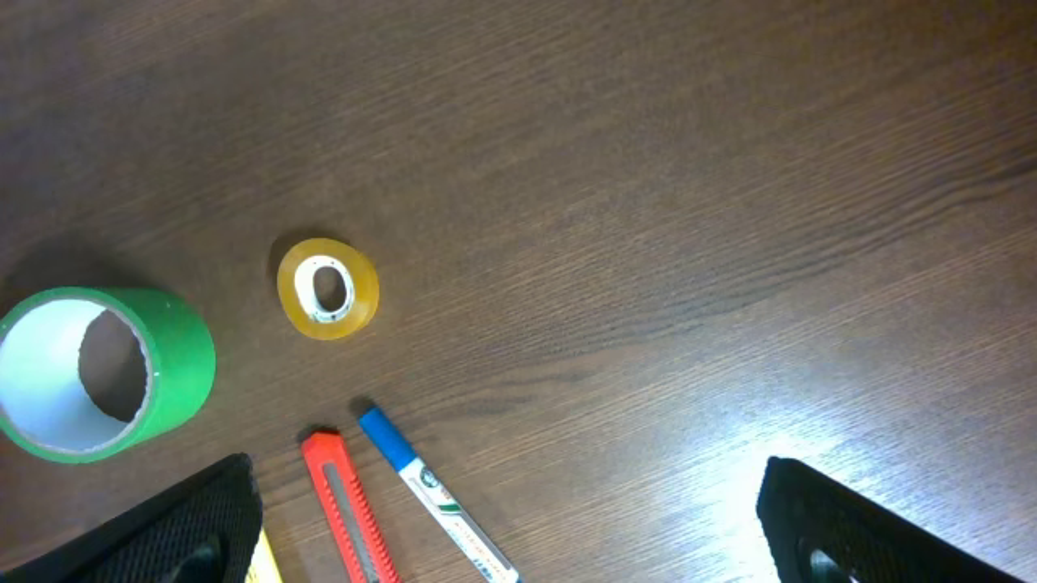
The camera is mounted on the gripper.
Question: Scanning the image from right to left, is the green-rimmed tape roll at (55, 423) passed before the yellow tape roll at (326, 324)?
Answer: no

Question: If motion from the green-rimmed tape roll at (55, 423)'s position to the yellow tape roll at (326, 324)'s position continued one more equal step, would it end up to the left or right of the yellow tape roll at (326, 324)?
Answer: right

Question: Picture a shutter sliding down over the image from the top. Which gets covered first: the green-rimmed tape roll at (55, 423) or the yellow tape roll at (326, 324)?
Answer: the yellow tape roll

